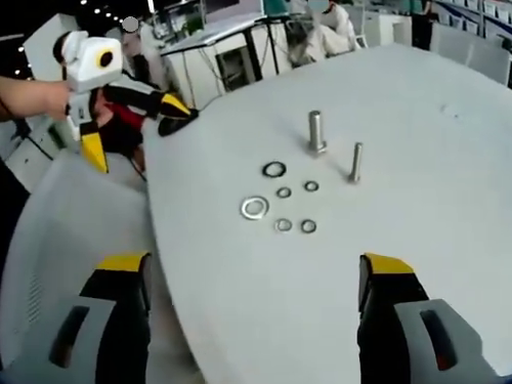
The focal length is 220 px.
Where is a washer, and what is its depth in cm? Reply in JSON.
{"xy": [261, 201], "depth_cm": 27.4}
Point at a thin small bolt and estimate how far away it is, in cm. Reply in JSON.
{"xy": [317, 146], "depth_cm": 30.0}
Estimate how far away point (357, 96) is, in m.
0.425
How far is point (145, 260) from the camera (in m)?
0.092
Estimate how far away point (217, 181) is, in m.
0.321
